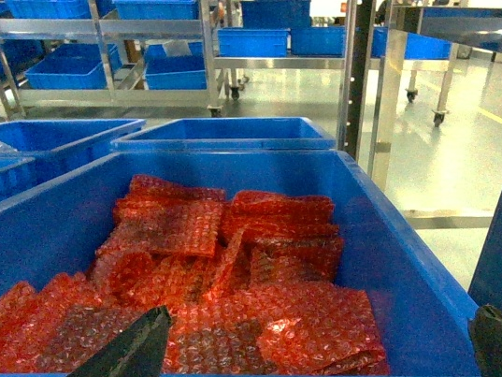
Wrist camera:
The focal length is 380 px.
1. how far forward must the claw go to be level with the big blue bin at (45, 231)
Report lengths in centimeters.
24.0 centimeters
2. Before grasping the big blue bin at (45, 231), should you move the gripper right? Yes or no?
no
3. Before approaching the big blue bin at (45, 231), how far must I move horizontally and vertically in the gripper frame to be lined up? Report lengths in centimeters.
24.7 centimeters left / 11.5 centimeters down
